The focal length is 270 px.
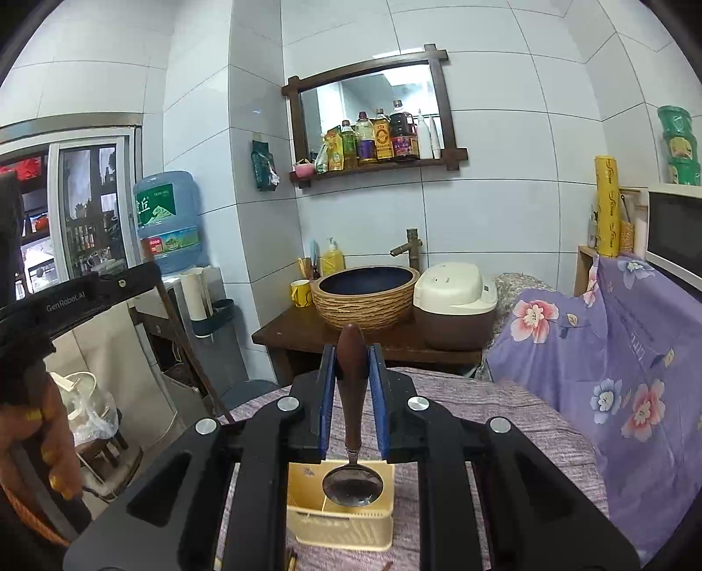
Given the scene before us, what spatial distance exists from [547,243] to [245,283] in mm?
1232

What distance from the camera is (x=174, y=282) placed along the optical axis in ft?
2.633

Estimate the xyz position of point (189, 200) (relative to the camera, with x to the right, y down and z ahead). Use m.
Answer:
(-0.627, -0.320, 0.873)

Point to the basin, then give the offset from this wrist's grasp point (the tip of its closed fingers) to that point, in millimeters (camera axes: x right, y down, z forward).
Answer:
(366, 296), offset (41, 2, 656)

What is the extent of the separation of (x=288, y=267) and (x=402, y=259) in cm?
50.5

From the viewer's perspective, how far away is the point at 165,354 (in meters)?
0.927

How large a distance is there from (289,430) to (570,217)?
4.041 ft

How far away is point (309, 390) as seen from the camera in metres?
0.088

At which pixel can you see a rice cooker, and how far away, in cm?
(454, 302), 63.1 cm

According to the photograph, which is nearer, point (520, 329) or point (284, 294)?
point (520, 329)

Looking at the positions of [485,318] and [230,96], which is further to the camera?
[230,96]

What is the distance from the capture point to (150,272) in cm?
15.4

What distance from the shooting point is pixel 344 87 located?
988 mm

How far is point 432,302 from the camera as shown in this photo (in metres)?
0.657

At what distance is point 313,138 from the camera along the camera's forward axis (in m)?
1.130

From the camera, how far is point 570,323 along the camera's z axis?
1.793 feet

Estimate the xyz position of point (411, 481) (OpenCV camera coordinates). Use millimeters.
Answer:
(95, 313, 336)

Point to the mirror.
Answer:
(373, 110)

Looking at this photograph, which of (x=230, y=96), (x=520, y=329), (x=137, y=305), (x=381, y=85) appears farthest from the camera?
(x=381, y=85)

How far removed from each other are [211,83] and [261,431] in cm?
123.2
